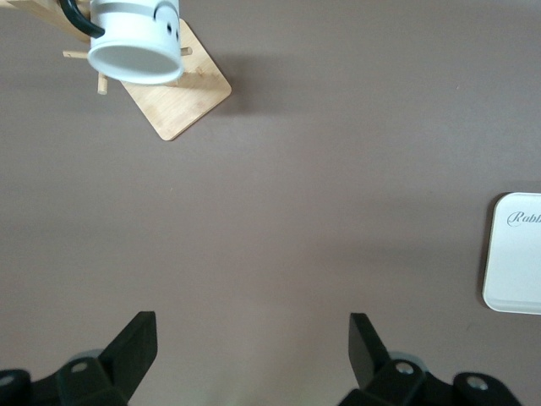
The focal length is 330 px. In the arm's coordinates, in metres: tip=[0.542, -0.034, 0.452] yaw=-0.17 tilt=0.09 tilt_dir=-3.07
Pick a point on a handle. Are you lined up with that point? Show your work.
Handle: at (81, 23)
Going straight down, the gripper lands at: (290, 212)
Offset right in the image ≈ -0.168 m
Offset up in the image ≈ 0.214 m
Image right, in the arm's axes = (cos(yaw), sin(yaw)) = (cos(-0.17), sin(-0.17)) = (0.986, -0.169)
Image up, in the arm's axes = (-sin(yaw), cos(yaw)) = (0.169, 0.986)
Move = offset right · image right + offset up · image up = -0.168 · (0.986, -0.169) + 0.214 · (0.169, 0.986) = (-0.129, 0.239) m
Goal = tip + move = (0.542, -0.034) + (-0.129, 0.239) = (0.413, 0.205) m
Length of the move = √((-0.129)² + 0.239²) = 0.272 m
Lined up (within 0.02 m)? 0.272 ≥ 0.02, so no
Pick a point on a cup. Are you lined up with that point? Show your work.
Cup: at (133, 34)
Going straight down, the gripper lands at: (290, 212)
Offset right in the image ≈ -0.129 m
Offset up in the image ≈ 0.208 m
Image right, in the arm's axes = (cos(yaw), sin(yaw)) = (cos(-0.17), sin(-0.17)) = (0.986, -0.169)
Image up, in the arm's axes = (-sin(yaw), cos(yaw)) = (0.169, 0.986)
Move = offset right · image right + offset up · image up = -0.129 · (0.986, -0.169) + 0.208 · (0.169, 0.986) = (-0.092, 0.227) m
Goal = tip + move = (0.542, -0.034) + (-0.092, 0.227) = (0.450, 0.193) m
Length of the move = √((-0.092)² + 0.227²) = 0.245 m
Lined up (within 0.02 m)? 0.245 ≥ 0.02, so no
